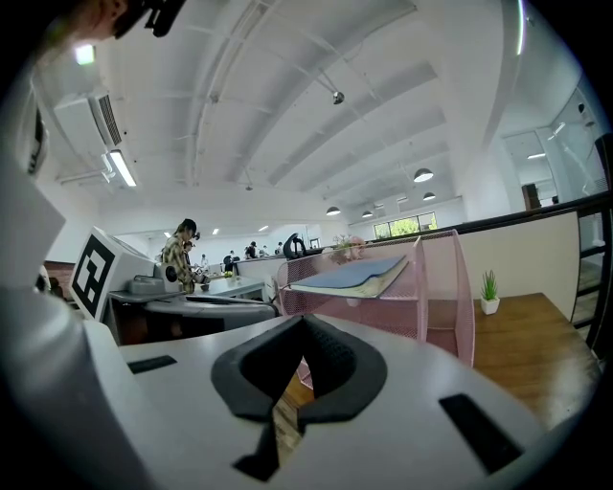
Of pixel <306, 193> and pixel <181, 185>, which lies nearer to the camera? Tell me briefly. Pretty sure it's pixel <181, 185>.
What's the depth to pixel <234, 174>? Give it in meters. Tell me briefly. 3.84 m or so.
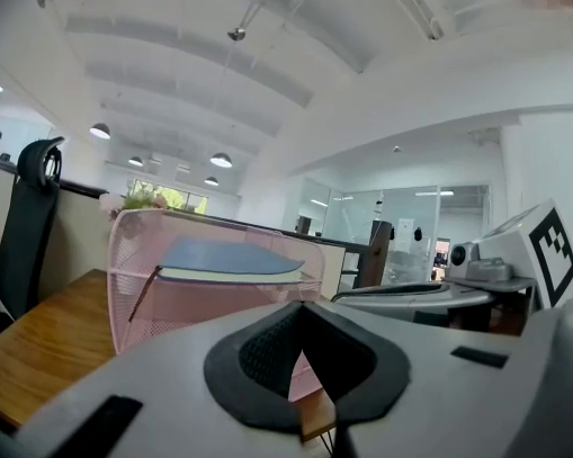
Of pixel <236, 137> and pixel <242, 119>, which lies nearer to the camera? Tell me briefly. Pretty sure it's pixel <242, 119>.
What's the depth to pixel <169, 106>? Give it in meters. Tell me briefly. 3.12 m or so.
